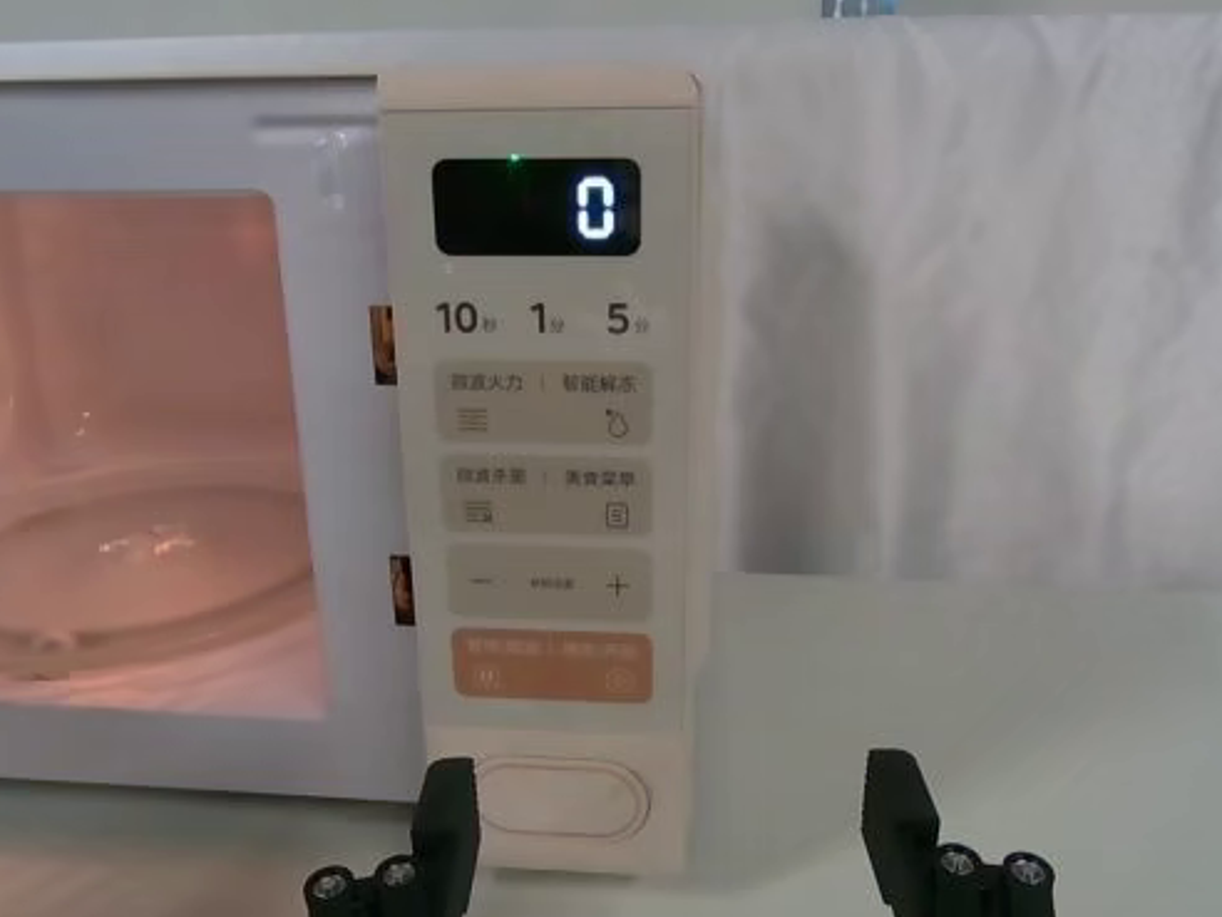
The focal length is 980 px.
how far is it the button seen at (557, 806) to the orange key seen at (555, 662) Close to 0.051 metres.
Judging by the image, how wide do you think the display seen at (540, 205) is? I'd put it at 0.024 metres.
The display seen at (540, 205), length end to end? I'd guess 0.053 metres.
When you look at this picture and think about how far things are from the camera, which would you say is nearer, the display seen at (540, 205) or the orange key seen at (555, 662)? It's the display.
